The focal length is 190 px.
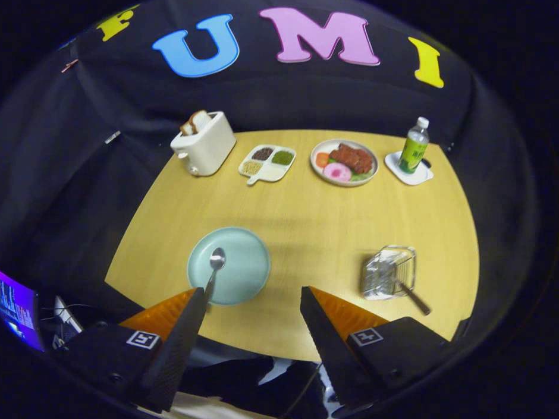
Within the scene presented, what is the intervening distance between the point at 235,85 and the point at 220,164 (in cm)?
37.5

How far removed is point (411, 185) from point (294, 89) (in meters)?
0.545

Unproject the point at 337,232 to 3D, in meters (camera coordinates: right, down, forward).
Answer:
(0.136, 0.059, 0.437)

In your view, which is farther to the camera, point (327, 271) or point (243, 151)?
point (243, 151)

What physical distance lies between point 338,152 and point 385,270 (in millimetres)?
414

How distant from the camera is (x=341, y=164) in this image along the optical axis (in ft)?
1.789

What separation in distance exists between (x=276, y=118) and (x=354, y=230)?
0.596 m

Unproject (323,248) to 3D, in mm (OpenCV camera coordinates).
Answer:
(99, 98, 418)

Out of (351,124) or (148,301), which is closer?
(148,301)

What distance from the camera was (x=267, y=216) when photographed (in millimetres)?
494

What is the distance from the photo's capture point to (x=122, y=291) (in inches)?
15.64

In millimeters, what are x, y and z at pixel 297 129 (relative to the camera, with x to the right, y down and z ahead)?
(84, -380, 751)

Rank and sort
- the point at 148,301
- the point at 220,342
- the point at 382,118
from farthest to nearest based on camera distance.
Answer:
the point at 382,118, the point at 148,301, the point at 220,342

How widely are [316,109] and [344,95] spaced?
5.22 inches

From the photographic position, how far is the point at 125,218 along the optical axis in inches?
33.90

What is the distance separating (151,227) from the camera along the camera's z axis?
0.538 metres

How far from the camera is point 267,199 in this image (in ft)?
1.738

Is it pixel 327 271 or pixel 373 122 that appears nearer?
pixel 327 271

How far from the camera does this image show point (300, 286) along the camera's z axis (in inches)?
14.66

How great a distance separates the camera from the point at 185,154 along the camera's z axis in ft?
1.764

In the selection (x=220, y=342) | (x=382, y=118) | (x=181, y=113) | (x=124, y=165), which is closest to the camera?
(x=220, y=342)

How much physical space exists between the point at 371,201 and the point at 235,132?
672mm

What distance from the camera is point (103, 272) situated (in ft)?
2.204
